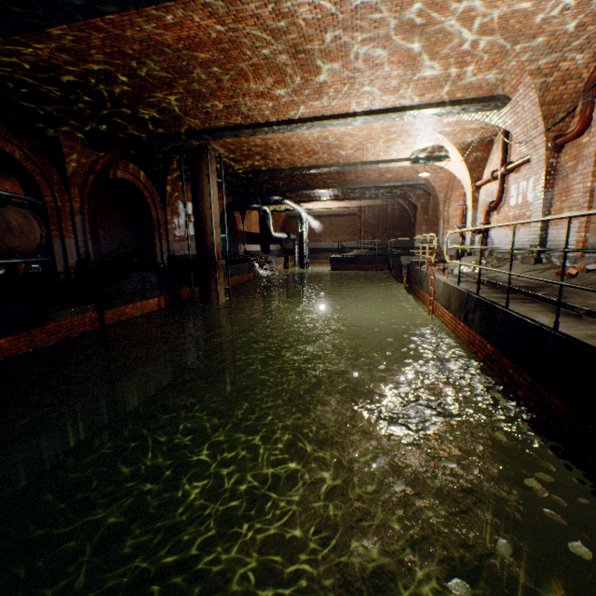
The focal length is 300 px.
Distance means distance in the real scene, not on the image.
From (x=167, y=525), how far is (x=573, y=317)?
29.3 feet

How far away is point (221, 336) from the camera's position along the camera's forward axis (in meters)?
12.0

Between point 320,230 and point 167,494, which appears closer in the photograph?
point 167,494

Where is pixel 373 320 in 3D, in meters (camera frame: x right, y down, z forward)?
(5.96, 1.79, 23.41)

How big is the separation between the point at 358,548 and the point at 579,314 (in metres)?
5.92

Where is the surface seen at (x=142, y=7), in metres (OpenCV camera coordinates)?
(-2.12, -3.95, 4.06)

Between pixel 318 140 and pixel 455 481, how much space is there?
1098 cm

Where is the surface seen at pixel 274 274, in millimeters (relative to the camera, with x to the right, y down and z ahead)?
(-2076, -2076, 26047)

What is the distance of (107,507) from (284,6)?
10736 millimetres

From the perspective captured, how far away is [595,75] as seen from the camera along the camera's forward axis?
18.7 feet

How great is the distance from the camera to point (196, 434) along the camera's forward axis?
9.95 meters

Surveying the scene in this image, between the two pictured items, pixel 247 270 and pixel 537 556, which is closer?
pixel 537 556

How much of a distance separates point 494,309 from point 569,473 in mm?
2462

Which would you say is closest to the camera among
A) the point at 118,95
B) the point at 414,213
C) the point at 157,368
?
the point at 118,95

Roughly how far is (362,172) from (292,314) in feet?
46.2

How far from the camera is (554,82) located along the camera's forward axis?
20.3 ft

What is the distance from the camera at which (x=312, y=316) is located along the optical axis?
1013 inches

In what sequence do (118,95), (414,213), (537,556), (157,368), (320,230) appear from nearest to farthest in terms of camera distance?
(537,556)
(118,95)
(157,368)
(414,213)
(320,230)

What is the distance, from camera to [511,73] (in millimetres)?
6312

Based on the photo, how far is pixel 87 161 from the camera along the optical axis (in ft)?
32.7

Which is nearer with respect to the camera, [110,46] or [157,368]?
[110,46]

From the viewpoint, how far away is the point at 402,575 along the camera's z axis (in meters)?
5.46

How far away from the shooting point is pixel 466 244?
41.5ft
